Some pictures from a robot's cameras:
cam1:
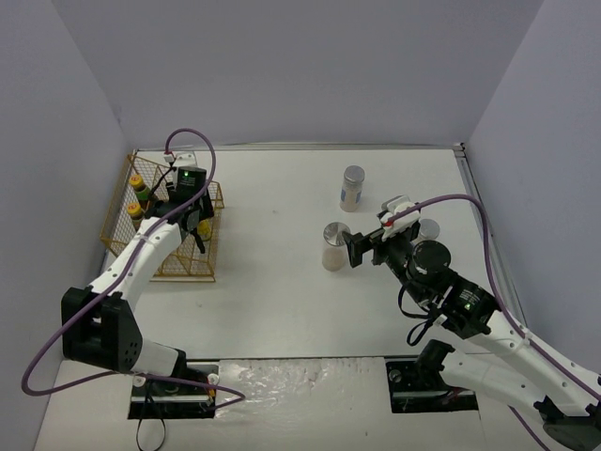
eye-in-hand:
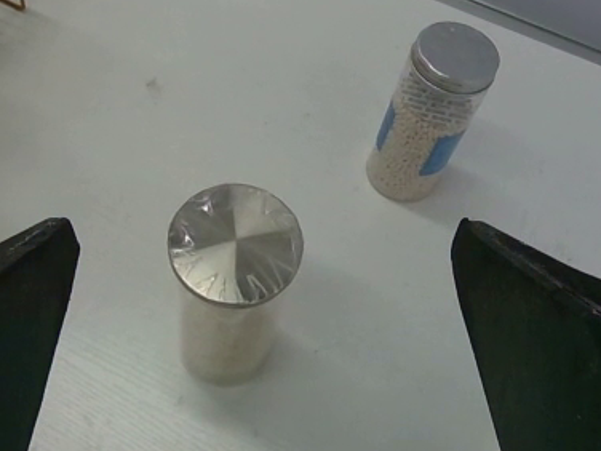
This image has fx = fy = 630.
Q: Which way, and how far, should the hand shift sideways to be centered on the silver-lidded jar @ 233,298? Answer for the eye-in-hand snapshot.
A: left 1.3 cm
